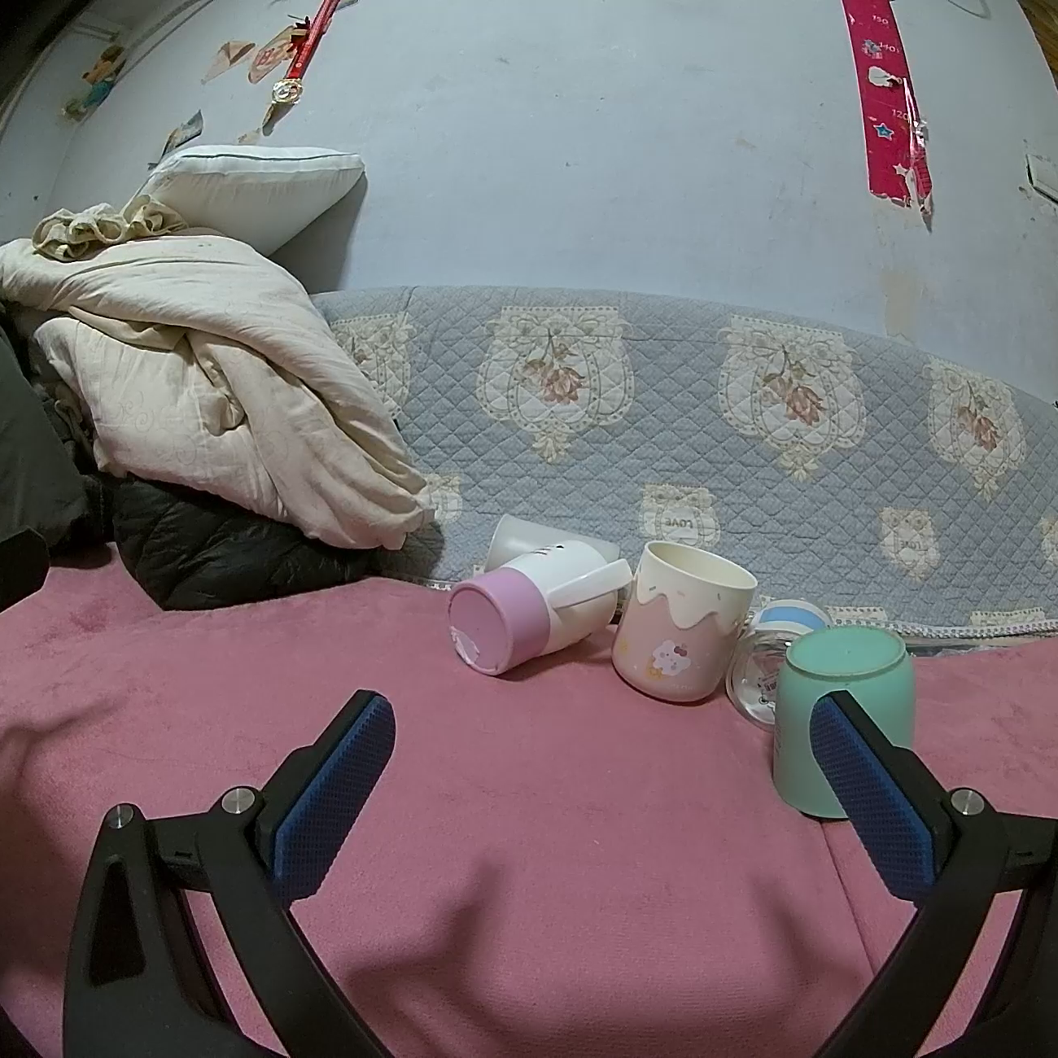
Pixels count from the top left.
The cream-and-pink cup at pixel <682, 636> width, in cm?
7.9
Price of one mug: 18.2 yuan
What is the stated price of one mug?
One mug is priced at 18.2 yuan.
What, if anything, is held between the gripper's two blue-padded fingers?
The gripper isn't holding anything.
The quilted grey backrest at pixel <767, 424> and the pink-and-white mug at pixel <523, 623>: distance, in cm?
40.1
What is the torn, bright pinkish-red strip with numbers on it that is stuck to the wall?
It is a height chart.
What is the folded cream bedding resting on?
A black quilted item
What's nearer the camera in this picture, the cream-and-pink cup at pixel <682, 636> or the quilted grey backrest at pixel <767, 424>?
cream-and-pink cup
